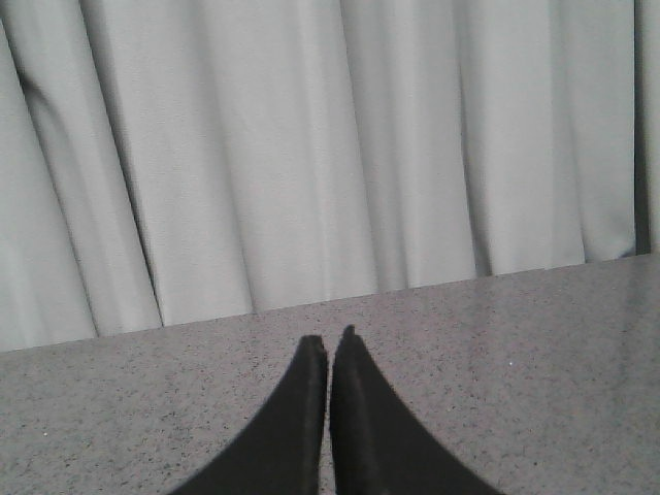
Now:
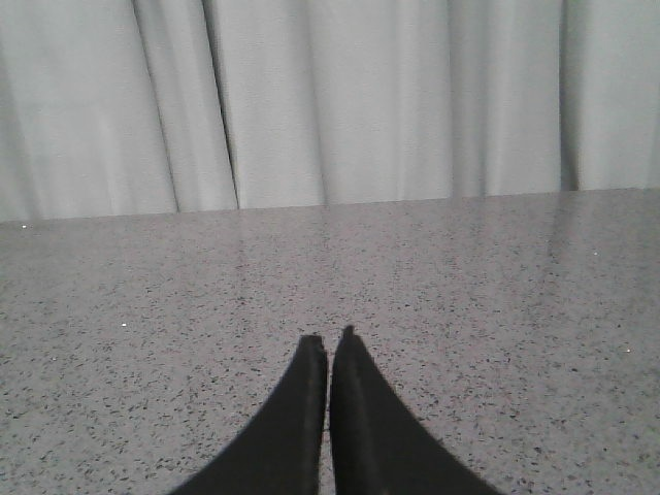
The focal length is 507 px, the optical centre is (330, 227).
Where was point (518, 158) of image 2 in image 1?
[434, 251]
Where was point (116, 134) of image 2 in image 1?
[24, 266]
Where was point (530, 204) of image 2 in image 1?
[449, 297]
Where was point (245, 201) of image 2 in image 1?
[170, 318]
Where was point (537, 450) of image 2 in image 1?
out of view
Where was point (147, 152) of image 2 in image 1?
[60, 280]
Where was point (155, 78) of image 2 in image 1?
[64, 205]
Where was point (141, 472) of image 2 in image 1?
out of view
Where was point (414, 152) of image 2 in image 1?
[336, 255]
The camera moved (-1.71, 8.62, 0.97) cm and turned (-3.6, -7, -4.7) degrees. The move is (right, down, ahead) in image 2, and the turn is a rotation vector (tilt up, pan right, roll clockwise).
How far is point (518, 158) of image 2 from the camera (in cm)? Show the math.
In image 1: (434, 251)
Lens distortion: small
With the camera's turn undone = (434, 251) rotated by (3.6, 7, 4.7) degrees = (499, 231)
Disparity in y = 231 − 158 = 73 px
Pixels from centre = 231 − 227 = 4 px
Depth = (focal length × move down − pixels from centre × move ahead) / disparity = (507 × 8.62 − 4 × 0.97) / 73 = (4370.34 − 3.88) / 73 = 4366.46 / 73 = 59.8 cm
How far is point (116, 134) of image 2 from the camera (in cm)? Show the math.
In image 1: (24, 266)
Lens distortion: small
With the camera's turn undone = (24, 266) rotated by (3.6, 7, 4.7) degrees = (103, 211)
Disparity in y = 211 − 134 = 77 px
Pixels from centre = 211 − 227 = -16 px
Depth = (focal length × move down − pixels from centre × move ahead) / disparity = (507 × 8.62 − (-16) × 0.97) / 77 = (4370.34 − (-15.52)) / 77 = 4385.86 / 77 = 57.0 cm
